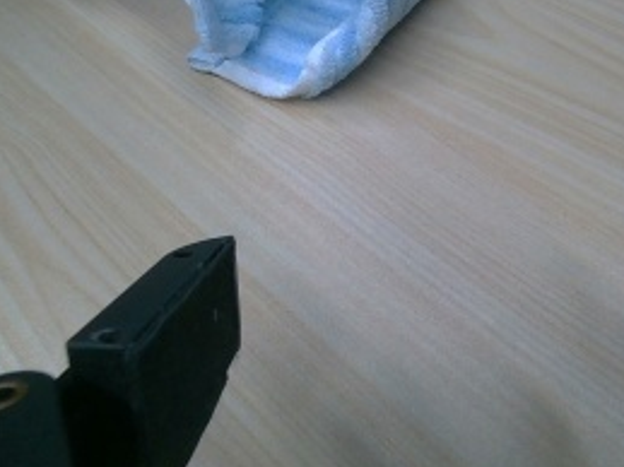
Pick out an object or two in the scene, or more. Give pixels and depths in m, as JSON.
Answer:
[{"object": "towel", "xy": [295, 10], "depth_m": 0.206}]

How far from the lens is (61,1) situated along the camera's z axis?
0.775 feet

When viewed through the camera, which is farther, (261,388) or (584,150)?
(584,150)

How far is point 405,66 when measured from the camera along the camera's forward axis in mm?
189

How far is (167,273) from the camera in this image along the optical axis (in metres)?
0.09

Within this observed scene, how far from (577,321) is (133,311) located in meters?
0.10

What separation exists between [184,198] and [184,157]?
0.68 inches

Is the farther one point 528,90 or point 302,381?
point 528,90

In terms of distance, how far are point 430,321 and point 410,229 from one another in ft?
0.09

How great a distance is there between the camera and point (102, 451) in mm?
72

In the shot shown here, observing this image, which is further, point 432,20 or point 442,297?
point 432,20

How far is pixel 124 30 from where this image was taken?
22.0 cm

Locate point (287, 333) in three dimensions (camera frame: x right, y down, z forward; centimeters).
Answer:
(-0.6, 2.6, 13.6)

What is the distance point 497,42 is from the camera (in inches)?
7.51

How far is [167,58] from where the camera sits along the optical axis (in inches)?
8.11

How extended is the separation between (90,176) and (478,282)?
0.409 ft

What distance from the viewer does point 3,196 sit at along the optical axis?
17.6 centimetres

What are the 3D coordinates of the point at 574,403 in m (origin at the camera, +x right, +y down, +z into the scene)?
(0.061, 0.040, 0.115)
